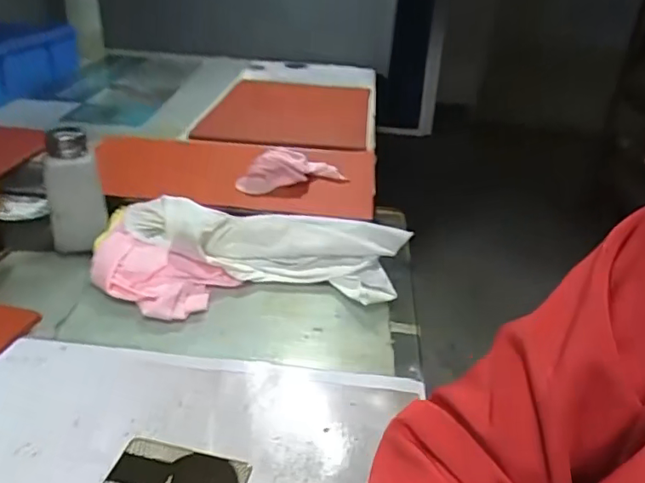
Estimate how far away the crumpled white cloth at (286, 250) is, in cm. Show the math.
Edges: (123, 215), (381, 266)
Physical size ≈ 28.2 cm
Apparent size = sqrt((381 - 123)^2 + (266 - 215)^2) = 263 px
Focal length ≈ 550 px
Depth = focal length * physical size / apparent size = 550 * 28.2 / 263 = 59.0 cm
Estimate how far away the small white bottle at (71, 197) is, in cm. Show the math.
Edges: (65, 126), (84, 252)
Physical size ≈ 13.4 cm
Apparent size = sqrt((84 - 65)^2 + (252 - 126)^2) = 127 px
Depth = focal length * physical size / apparent size = 550 * 13.4 / 127 = 58.0 cm
